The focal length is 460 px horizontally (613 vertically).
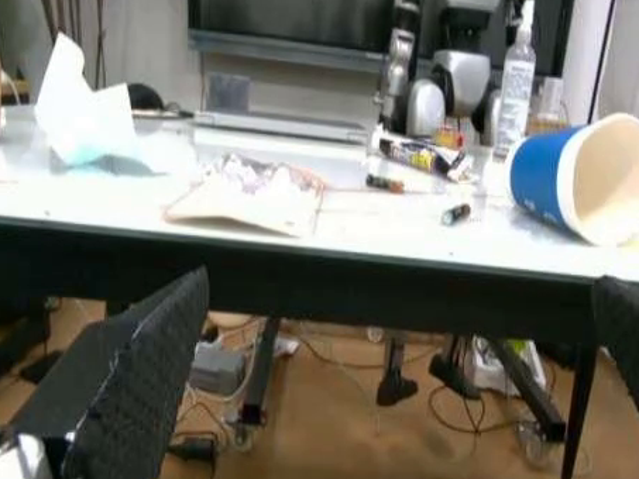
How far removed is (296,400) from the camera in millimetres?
1657

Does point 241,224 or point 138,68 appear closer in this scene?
point 241,224

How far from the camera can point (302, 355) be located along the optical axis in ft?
6.345

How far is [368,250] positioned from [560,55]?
250.3 cm

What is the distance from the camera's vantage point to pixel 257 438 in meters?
1.463

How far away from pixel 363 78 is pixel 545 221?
2.241 m

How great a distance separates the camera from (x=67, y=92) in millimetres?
446

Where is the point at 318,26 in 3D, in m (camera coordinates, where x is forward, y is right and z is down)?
(2.451, 0.001, -0.838)

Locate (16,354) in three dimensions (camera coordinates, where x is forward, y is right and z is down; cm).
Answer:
(169.4, -108.4, 31.1)

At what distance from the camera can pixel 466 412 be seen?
65.89 inches

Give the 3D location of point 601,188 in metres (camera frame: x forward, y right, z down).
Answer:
(0.385, 0.249, -0.034)

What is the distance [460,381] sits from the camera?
4.753 feet

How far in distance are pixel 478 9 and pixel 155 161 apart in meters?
0.905

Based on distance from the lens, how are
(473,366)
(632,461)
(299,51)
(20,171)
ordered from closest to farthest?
(20,171)
(632,461)
(473,366)
(299,51)

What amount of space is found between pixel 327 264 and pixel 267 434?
126.5 cm

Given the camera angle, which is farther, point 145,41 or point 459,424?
point 145,41

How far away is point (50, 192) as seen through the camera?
0.379 meters

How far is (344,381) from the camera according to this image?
1.790m

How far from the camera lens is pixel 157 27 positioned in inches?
103.16

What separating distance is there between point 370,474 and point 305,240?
117.9 centimetres

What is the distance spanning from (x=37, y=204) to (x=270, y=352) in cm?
131.6

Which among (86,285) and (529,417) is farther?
(529,417)

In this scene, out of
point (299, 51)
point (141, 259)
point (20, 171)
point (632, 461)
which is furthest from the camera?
point (299, 51)
